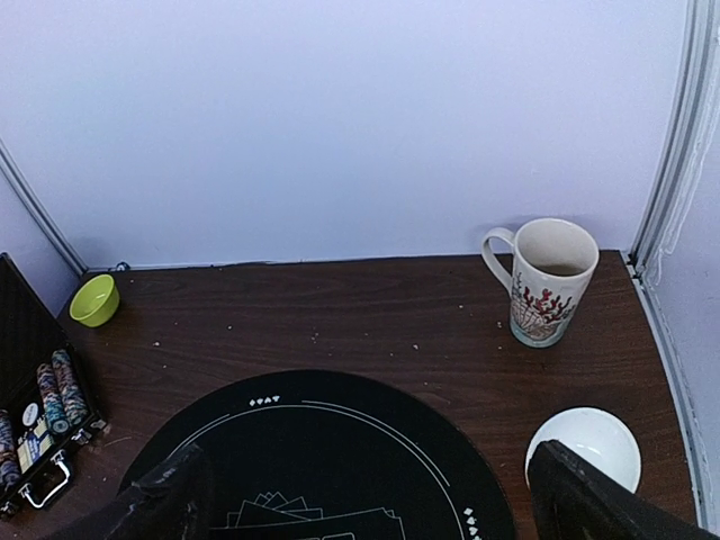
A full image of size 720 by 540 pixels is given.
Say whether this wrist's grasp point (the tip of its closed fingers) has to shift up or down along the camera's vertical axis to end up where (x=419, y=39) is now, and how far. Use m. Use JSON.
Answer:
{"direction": "up", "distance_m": 0.307}

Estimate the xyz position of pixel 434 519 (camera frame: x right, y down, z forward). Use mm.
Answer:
(69, 250, 319)

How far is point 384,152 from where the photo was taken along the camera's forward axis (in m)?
0.482

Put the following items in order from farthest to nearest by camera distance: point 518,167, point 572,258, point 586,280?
point 518,167, point 572,258, point 586,280

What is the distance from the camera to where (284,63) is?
41.1 centimetres

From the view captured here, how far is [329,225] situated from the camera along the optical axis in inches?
22.90

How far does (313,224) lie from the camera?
0.584m

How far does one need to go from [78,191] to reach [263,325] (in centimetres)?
48.9

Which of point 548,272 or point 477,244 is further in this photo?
point 477,244

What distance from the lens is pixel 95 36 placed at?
0.384 meters

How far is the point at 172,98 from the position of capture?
1.492 ft

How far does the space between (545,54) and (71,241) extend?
990mm

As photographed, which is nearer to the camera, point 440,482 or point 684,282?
point 440,482

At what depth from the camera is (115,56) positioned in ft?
1.342

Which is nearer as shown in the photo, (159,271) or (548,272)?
(548,272)

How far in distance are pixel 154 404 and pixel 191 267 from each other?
28.7cm

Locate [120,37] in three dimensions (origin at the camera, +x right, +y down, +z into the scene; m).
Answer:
(-0.338, -0.317, 0.387)

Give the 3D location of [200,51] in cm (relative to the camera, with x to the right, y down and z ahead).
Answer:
(-20.9, -27.5, 40.3)

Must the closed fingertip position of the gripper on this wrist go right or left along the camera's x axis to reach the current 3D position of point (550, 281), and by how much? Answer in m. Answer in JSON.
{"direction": "right", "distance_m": 0.179}

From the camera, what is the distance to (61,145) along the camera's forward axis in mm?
529

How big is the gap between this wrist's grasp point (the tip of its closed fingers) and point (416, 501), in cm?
30.9

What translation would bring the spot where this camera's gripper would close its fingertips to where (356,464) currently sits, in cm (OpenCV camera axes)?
(-1.1, 15.9, 28.5)

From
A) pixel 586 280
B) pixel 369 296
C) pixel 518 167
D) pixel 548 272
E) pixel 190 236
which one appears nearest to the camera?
pixel 586 280

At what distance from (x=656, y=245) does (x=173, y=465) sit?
63.7 cm

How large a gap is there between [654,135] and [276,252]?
610mm

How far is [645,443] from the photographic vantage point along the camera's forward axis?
313 millimetres

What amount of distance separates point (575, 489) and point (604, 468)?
338 mm
